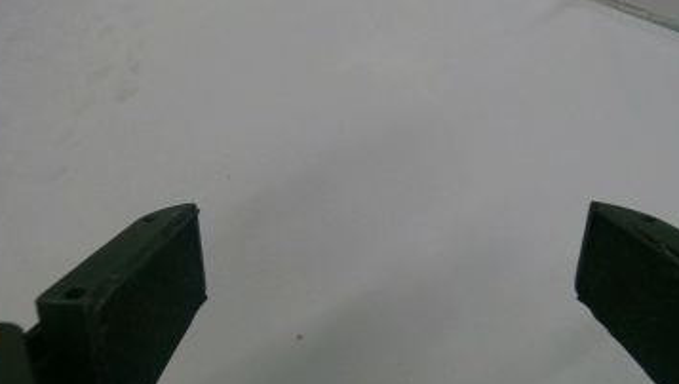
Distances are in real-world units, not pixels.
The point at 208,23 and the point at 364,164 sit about 15.1 cm from each other.
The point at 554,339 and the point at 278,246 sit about 9.8 cm from each other.
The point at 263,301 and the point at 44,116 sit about 17.0 cm from each other.
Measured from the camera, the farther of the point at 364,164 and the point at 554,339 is the point at 364,164.
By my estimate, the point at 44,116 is 22.1 cm from the camera.
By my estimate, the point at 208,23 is 25.3 cm from the camera.
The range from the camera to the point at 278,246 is 15.7 cm.
